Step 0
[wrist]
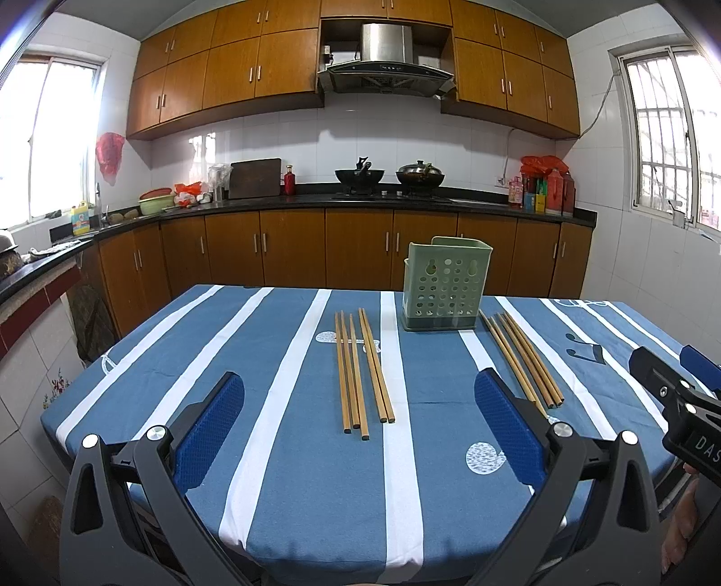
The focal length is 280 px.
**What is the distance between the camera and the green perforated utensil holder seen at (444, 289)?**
0.42m

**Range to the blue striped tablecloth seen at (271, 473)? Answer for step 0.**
0.20m

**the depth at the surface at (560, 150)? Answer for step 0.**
1.72m

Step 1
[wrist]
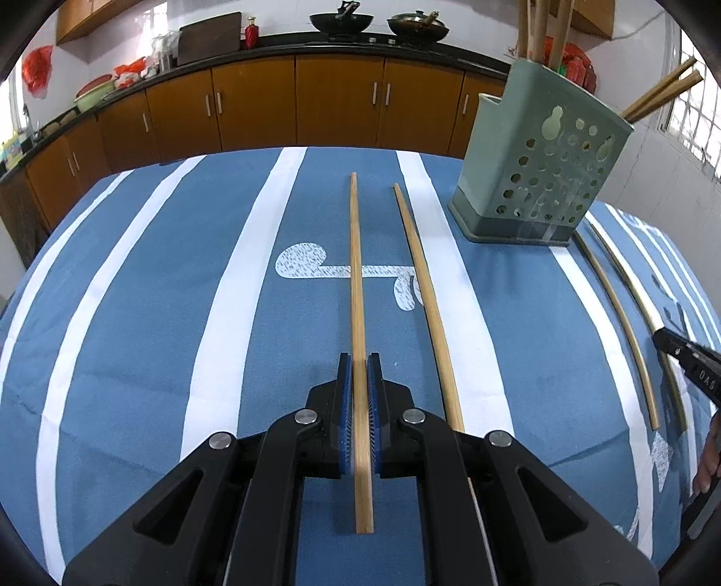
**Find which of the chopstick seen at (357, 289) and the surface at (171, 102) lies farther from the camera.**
The surface at (171, 102)

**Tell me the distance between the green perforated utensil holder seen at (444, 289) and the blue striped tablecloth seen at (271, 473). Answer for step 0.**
0.35m

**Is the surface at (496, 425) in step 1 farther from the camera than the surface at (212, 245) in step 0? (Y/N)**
N

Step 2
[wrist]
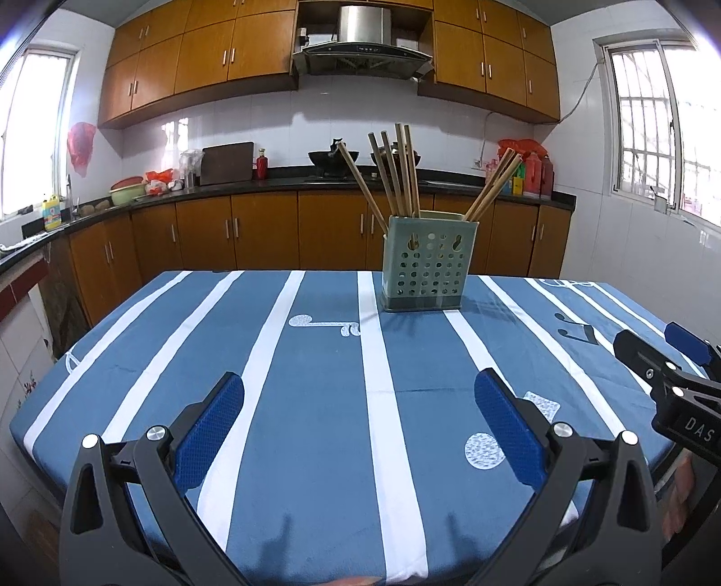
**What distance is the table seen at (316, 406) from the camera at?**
0.24m

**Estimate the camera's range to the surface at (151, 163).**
1.64m

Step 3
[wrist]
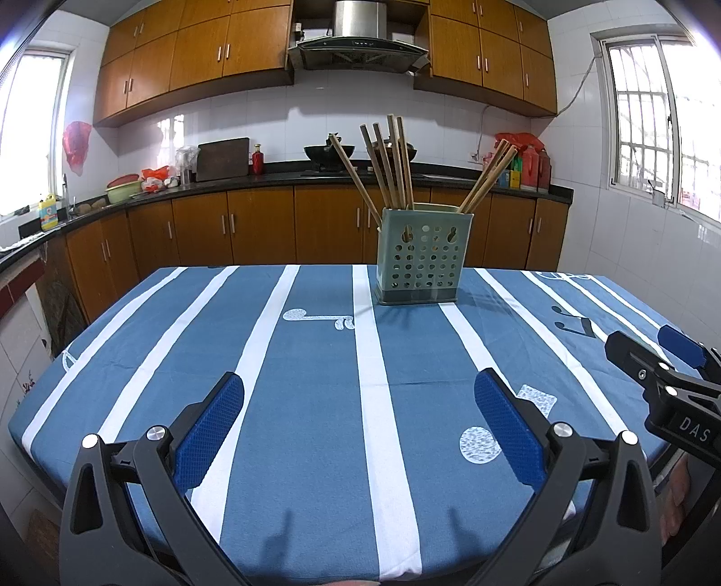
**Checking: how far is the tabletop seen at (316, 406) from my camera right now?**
0.24m

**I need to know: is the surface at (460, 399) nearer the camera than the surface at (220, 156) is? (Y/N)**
Y

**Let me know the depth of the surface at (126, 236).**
1.29m

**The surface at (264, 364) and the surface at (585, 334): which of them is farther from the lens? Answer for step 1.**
The surface at (585, 334)

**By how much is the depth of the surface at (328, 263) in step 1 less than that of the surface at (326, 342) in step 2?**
0.17m

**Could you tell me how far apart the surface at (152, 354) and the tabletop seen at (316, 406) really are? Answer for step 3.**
0.22m

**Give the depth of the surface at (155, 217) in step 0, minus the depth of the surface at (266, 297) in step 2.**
0.96m

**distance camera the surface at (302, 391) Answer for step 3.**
0.25m

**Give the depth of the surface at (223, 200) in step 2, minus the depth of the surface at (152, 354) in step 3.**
1.08m

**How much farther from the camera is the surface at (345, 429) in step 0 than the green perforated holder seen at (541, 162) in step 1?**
0.10m

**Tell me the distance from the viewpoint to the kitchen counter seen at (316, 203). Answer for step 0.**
1.47m

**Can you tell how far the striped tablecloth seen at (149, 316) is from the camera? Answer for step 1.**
0.14m

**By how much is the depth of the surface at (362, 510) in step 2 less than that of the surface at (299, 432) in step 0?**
0.10m

